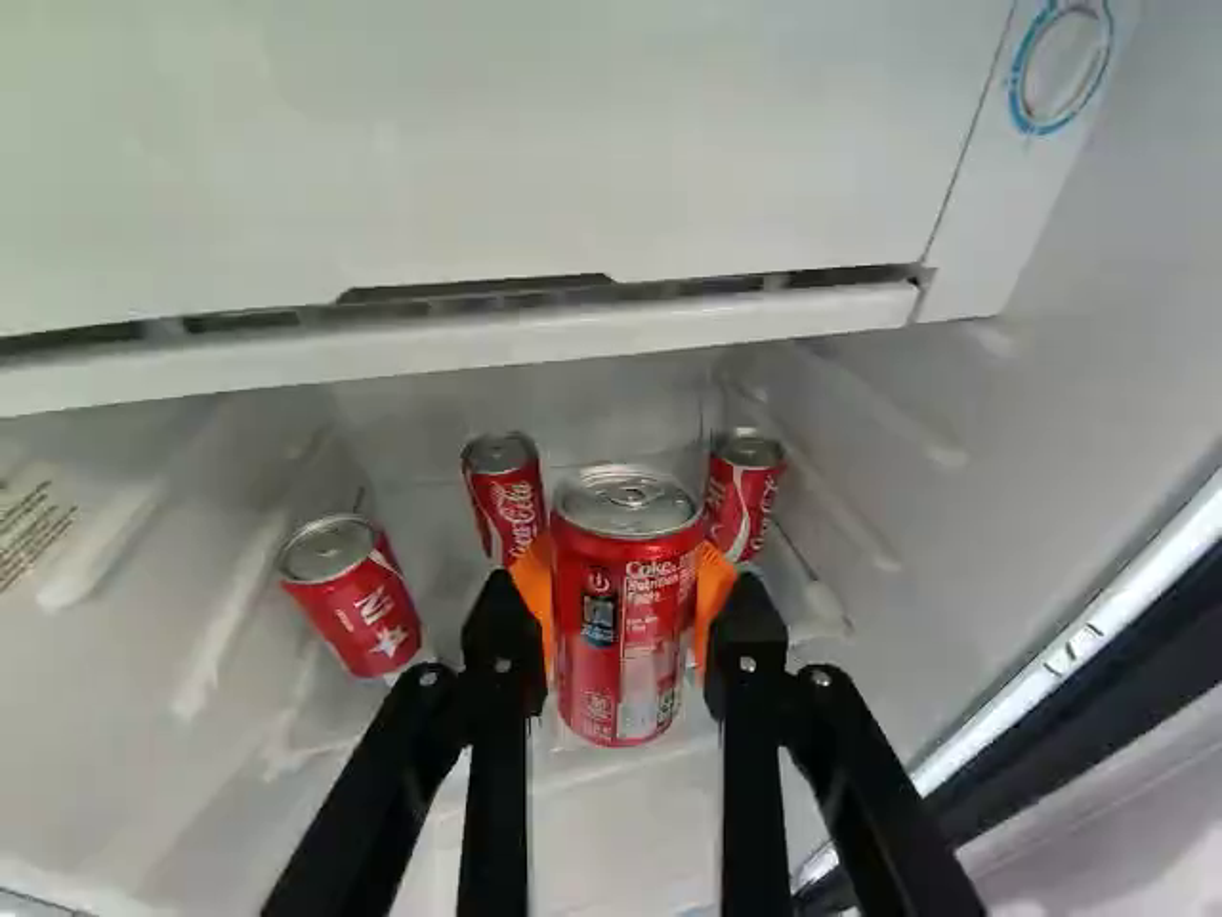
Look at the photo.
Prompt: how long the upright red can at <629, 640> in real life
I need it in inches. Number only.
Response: 4.3

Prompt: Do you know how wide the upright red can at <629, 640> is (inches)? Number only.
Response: 2.0

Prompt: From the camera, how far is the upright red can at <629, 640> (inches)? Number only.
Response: 6.3

